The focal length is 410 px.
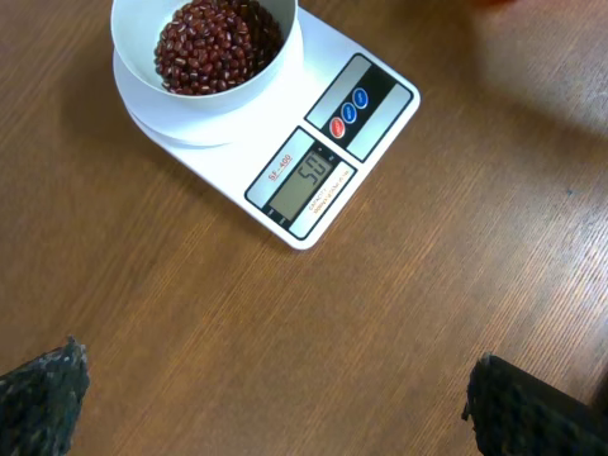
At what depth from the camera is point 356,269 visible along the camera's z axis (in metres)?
0.31

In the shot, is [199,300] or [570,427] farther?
[199,300]

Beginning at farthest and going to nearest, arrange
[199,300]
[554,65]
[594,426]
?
1. [554,65]
2. [199,300]
3. [594,426]

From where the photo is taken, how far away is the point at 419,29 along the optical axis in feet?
1.12

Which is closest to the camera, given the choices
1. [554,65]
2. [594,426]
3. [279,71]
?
[594,426]

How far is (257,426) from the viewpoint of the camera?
0.29 meters

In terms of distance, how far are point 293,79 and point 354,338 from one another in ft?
0.64

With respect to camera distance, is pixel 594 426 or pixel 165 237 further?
pixel 165 237

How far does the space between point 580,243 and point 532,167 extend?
0.07 meters

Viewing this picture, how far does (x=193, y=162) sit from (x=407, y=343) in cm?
20.5

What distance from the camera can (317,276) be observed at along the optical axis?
12.16 inches

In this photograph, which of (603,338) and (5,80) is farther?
(5,80)

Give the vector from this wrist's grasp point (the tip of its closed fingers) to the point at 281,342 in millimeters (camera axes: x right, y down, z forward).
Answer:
(-11, 50, 206)

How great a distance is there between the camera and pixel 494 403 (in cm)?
9.1

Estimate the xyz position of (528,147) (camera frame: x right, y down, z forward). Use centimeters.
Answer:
(17.2, -6.1, 32.1)

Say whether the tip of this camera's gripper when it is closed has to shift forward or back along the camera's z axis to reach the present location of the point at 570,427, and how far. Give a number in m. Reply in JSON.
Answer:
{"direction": "back", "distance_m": 0.026}

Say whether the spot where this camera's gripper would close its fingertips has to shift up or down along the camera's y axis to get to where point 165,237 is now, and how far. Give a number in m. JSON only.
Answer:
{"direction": "up", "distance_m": 0.026}

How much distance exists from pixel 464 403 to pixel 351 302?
10.4 centimetres

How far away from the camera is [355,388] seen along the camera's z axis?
29.4 cm

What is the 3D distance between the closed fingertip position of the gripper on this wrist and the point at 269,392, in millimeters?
219

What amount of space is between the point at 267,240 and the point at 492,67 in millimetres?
225

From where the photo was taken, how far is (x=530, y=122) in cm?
32.5

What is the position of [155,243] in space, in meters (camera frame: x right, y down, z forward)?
(-0.117, 0.012, 0.317)

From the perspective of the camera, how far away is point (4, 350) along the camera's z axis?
30.6 centimetres

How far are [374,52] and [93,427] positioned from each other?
1.193 ft

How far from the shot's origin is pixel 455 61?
336mm

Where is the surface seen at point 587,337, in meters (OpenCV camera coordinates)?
(0.199, 0.077, 0.296)
